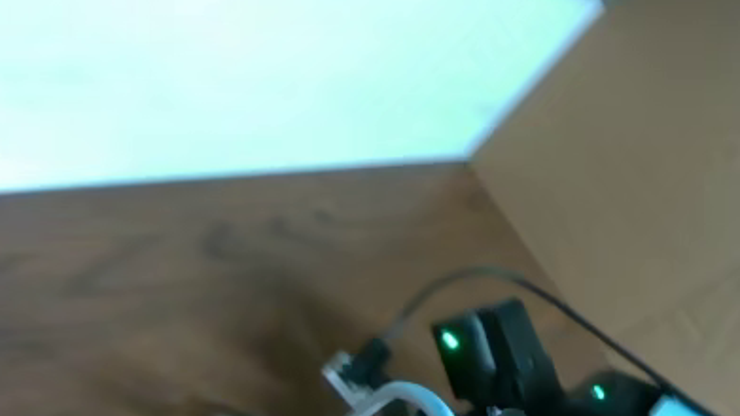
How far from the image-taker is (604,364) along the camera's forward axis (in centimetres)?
94.5

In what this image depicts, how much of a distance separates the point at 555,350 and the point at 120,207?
0.613 m

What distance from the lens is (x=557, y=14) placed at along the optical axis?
844 millimetres

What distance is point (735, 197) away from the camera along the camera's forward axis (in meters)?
0.786

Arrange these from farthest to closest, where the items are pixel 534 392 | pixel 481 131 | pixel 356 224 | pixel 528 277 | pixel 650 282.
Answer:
pixel 481 131
pixel 528 277
pixel 650 282
pixel 356 224
pixel 534 392

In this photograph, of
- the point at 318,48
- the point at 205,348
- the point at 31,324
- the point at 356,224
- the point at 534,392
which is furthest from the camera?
the point at 356,224

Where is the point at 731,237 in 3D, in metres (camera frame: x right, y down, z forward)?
(0.507, 0.041, 0.795)

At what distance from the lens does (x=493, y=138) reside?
1.054 m

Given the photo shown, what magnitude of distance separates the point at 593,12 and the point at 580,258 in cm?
38.5

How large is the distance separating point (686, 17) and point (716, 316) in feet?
1.410

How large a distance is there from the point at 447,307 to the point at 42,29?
546mm

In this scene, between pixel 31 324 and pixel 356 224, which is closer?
pixel 31 324

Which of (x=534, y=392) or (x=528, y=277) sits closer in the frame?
(x=534, y=392)

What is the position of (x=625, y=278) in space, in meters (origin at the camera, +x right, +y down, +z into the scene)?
(0.402, 0.112, 0.917)

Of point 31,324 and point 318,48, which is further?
point 318,48

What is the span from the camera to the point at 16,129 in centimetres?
53.9

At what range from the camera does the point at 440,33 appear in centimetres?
73.7

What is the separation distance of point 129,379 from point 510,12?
59.4 centimetres

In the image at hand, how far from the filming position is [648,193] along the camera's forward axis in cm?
87.3

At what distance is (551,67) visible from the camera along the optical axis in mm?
959

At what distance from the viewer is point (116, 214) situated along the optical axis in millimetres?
638

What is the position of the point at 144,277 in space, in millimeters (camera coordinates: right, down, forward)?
(-205, 65, 609)

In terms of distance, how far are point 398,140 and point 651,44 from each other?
1.295 feet
